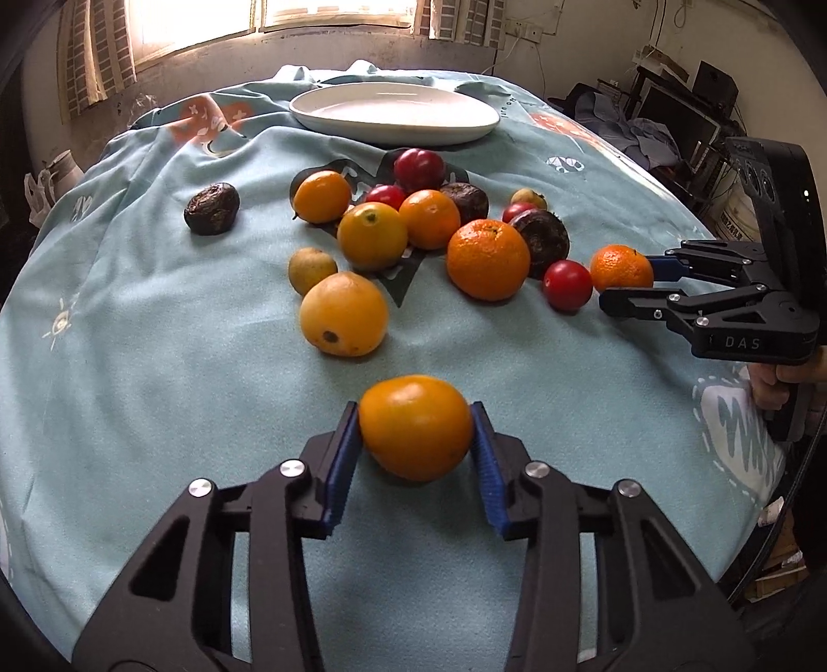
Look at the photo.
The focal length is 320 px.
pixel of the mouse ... mouse not visible
smooth yellow-orange fruit pixel ... (x=416, y=427)
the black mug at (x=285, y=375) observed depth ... black mug not found
cloth-covered desk position in the image ... (x=155, y=362)
pixel of the white plate ... (x=393, y=115)
